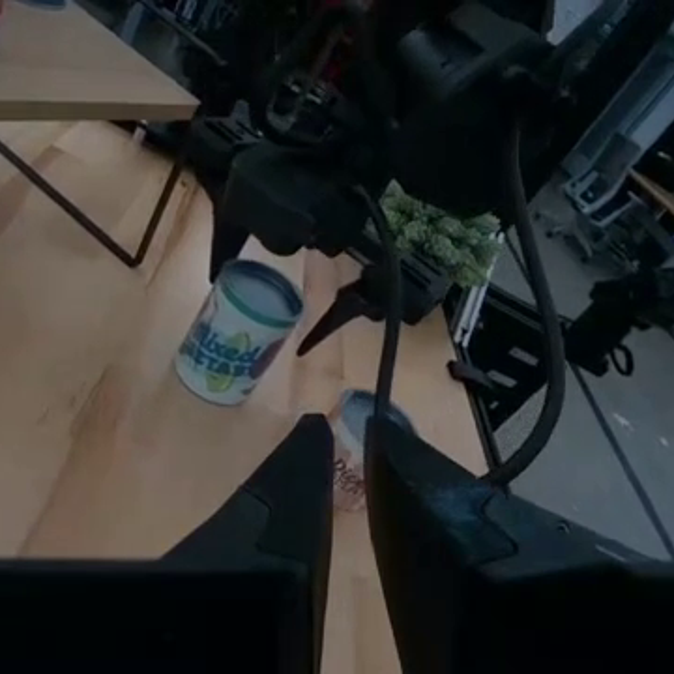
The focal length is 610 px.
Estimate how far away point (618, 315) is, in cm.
78.2
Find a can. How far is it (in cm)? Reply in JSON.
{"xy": [251, 309], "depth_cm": 38.7}
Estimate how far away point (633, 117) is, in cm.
438.1
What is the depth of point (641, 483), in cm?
251.0
